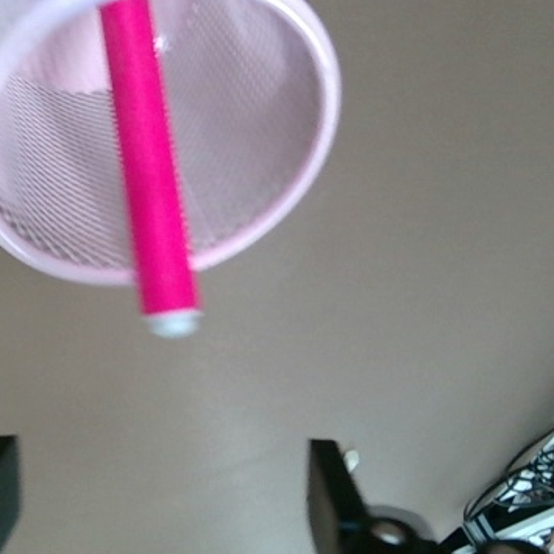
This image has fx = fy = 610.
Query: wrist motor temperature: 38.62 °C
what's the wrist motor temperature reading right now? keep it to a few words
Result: 38.62 °C
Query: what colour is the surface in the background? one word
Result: grey
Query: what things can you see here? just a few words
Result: a mesh cup, a marker, some cables and black gripper parts
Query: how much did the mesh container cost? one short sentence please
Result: i can't tell its price from a photo.
Query: What's the left-right and up-down distance between where the gripper is pointing and the magenta pen @ (147, 178), in cm?
Result: Go 0.4 cm to the left and 7.7 cm up.
